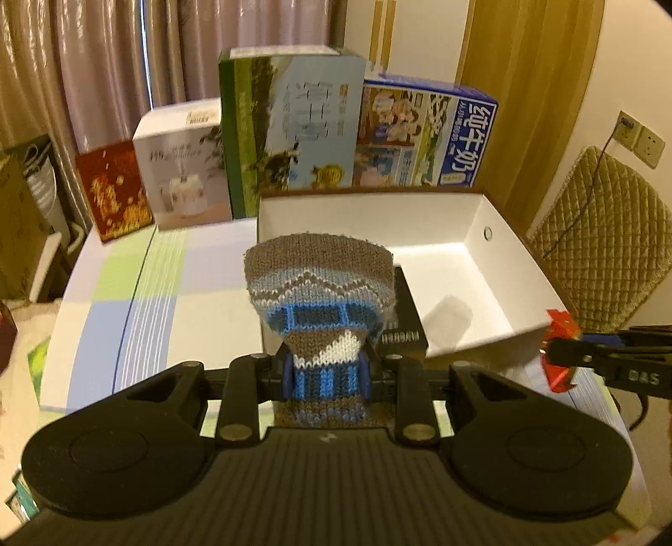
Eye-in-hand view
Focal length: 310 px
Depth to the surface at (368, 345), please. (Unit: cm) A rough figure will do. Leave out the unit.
13
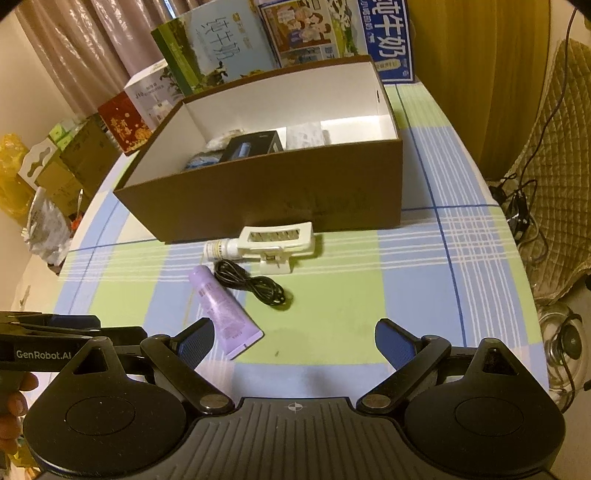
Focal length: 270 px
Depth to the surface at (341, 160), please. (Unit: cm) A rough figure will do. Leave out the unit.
23
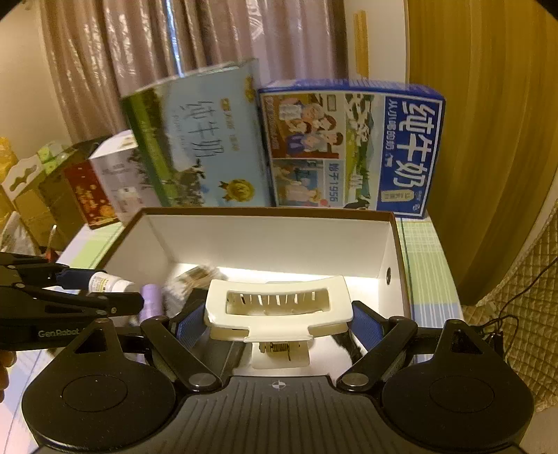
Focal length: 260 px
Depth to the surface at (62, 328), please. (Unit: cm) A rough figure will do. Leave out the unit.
10
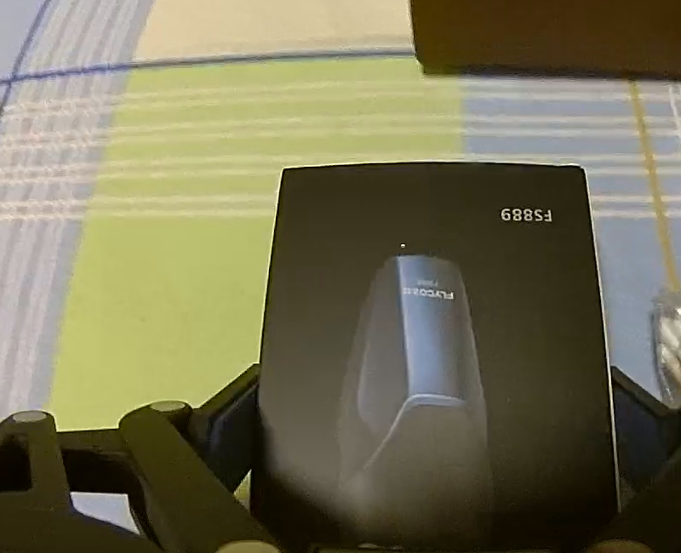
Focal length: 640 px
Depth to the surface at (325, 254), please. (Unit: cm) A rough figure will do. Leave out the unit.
15
